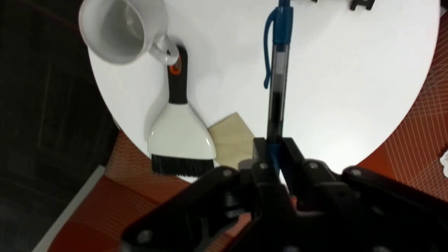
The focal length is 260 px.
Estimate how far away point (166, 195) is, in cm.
93.2
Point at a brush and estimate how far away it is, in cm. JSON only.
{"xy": [181, 145], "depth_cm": 54.2}
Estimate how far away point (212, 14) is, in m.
0.423
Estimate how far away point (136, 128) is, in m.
0.555
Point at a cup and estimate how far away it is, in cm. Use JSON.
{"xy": [123, 25], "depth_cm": 43.4}
